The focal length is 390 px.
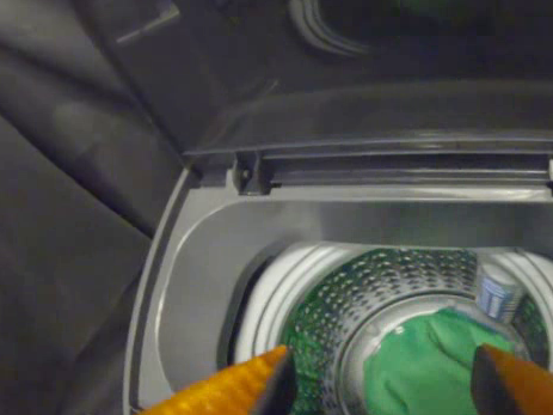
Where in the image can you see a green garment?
[419, 396]

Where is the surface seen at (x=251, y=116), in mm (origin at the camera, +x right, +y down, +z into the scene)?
(-20, -72, 264)

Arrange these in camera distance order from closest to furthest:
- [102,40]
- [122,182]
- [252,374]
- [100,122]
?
[252,374], [102,40], [100,122], [122,182]

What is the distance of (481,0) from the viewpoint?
13.6 cm

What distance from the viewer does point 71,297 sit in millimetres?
1001

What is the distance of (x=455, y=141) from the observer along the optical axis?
21.4 cm

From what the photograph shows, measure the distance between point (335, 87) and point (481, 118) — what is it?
0.301 ft

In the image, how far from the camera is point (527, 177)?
7.80 inches

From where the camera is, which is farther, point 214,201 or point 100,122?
point 100,122

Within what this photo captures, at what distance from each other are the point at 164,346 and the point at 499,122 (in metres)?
0.272

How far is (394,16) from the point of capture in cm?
16.3

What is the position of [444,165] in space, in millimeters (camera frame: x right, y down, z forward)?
(105, -31, 225)

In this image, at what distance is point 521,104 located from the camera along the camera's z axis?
17.9 centimetres

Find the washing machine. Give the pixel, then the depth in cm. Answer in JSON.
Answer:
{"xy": [178, 270], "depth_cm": 26.9}

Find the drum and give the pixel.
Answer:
[345, 294]

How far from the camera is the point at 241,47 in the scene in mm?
212

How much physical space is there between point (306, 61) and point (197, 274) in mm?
182

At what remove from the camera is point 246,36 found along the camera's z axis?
20.3 centimetres

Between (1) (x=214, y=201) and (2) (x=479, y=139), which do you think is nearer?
(2) (x=479, y=139)

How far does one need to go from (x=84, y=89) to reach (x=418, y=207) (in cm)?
72.1

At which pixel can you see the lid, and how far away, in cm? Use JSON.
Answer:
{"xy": [405, 7], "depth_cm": 15.6}
